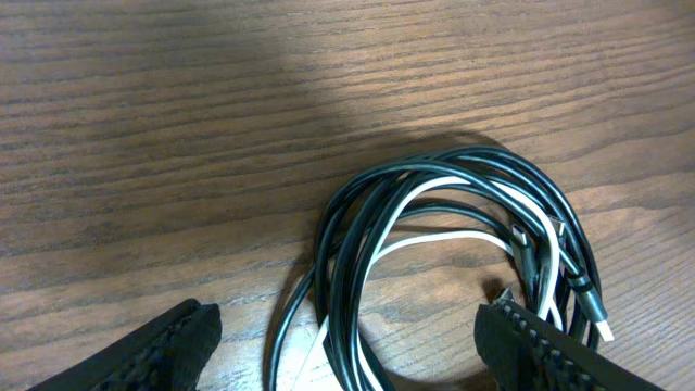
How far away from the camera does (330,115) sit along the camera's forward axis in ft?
0.533

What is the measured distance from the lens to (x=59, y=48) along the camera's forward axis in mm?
134

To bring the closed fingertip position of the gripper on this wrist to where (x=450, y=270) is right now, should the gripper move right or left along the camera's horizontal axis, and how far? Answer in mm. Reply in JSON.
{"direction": "right", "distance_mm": 50}

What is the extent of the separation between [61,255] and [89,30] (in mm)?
87

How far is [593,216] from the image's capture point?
7.98 inches

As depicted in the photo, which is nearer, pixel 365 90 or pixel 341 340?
pixel 341 340

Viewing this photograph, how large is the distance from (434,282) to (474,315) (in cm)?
2.7

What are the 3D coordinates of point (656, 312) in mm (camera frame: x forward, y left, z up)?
(210, -185, -70)

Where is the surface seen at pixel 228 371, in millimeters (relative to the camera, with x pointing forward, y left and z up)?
(140, 49, -71)

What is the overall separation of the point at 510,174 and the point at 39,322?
0.657 ft

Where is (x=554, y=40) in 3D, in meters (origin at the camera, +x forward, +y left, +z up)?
(0.206, -0.120, 0.092)

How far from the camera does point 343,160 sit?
0.162 m

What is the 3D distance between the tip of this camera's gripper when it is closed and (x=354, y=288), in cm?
4.2

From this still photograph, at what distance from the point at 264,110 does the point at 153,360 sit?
109mm

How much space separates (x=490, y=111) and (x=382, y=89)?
2.44 inches

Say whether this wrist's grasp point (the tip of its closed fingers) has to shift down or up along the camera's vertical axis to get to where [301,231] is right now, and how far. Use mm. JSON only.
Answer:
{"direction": "up", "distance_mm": 18}

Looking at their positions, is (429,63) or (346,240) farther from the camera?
(429,63)

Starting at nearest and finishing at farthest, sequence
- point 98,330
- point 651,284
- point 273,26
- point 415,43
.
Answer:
point 98,330, point 273,26, point 415,43, point 651,284

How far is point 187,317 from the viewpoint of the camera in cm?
8.7

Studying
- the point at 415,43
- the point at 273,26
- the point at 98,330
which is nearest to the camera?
the point at 98,330

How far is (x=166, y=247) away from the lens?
5.44 inches

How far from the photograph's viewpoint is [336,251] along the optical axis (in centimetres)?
15.5

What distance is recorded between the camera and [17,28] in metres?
0.130

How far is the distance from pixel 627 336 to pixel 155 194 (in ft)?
0.850

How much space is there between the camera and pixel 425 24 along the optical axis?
0.181 meters

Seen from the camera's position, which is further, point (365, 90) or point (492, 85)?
point (492, 85)

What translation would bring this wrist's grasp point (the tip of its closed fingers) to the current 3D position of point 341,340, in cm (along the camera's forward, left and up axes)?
(4.2, 0.2, -2.3)
